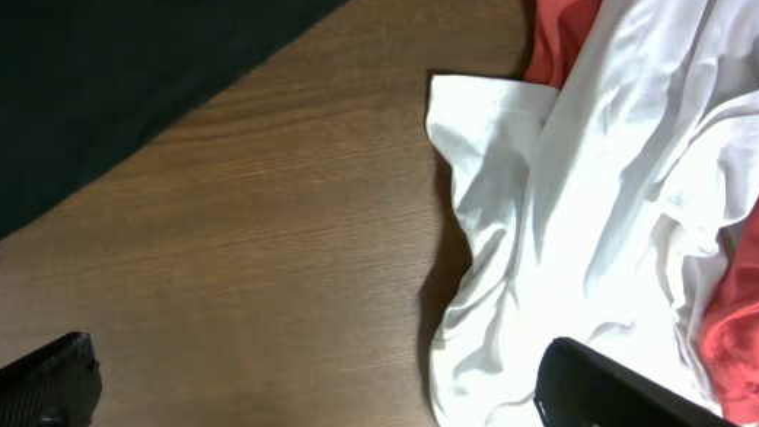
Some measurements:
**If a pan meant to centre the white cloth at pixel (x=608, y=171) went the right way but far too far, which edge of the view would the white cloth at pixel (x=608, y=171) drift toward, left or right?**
left

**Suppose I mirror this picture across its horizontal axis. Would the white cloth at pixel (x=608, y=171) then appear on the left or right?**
right

